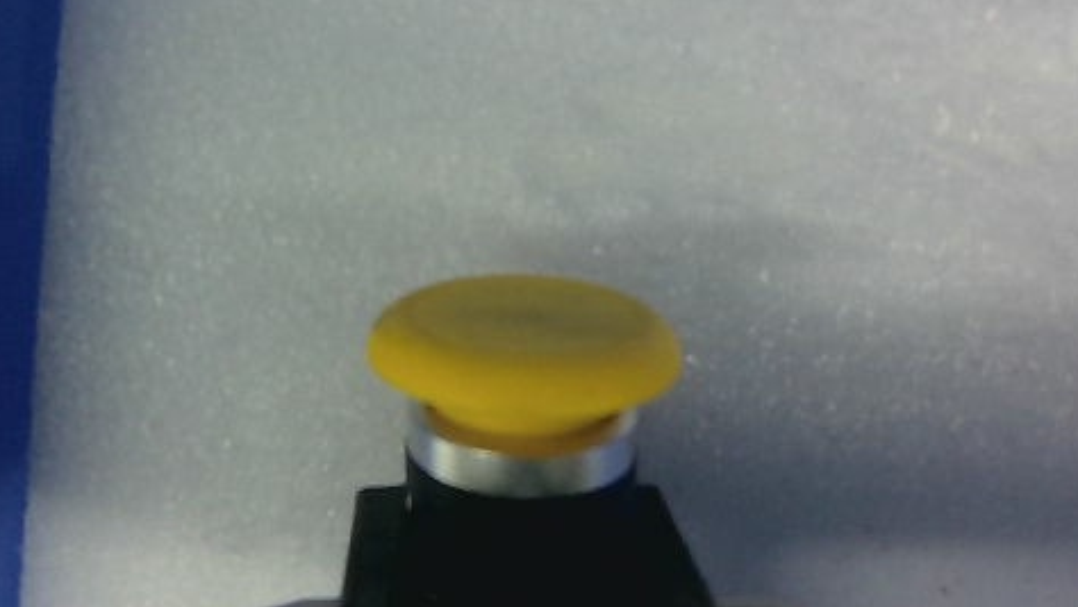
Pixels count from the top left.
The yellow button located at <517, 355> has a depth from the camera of 15 centimeters.
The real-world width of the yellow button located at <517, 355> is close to 5 centimeters.
